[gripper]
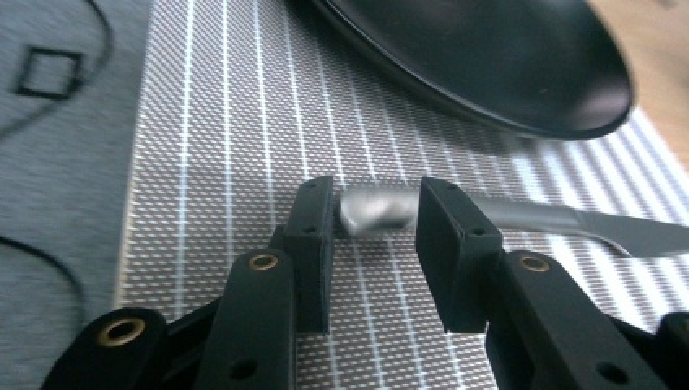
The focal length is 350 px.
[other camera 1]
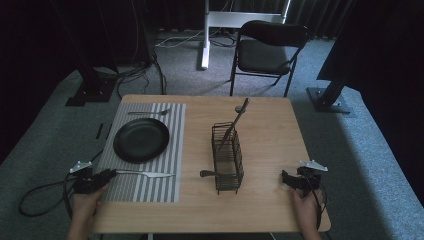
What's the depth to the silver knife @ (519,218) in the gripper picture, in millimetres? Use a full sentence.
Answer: The distance from the camera to the silver knife @ (519,218) in the gripper picture comes out to 136 millimetres.
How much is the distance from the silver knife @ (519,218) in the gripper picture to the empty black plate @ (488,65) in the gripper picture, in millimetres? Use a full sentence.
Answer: The vector from the silver knife @ (519,218) in the gripper picture to the empty black plate @ (488,65) in the gripper picture has a length of 94 millimetres.
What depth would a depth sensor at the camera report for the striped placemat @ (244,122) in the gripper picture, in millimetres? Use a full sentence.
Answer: From where the picture was taken, the striped placemat @ (244,122) in the gripper picture is about 122 millimetres away.
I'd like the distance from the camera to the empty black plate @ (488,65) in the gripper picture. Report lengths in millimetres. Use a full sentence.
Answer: Looking through the camera, the empty black plate @ (488,65) in the gripper picture is about 188 millimetres away.
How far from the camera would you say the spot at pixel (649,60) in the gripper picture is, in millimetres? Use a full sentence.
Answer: Measured from the camera, the spot at pixel (649,60) in the gripper picture is 308 millimetres away.
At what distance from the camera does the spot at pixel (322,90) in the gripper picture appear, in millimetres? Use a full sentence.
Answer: Seen from the camera, the spot at pixel (322,90) in the gripper picture lies at a depth of 144 millimetres.
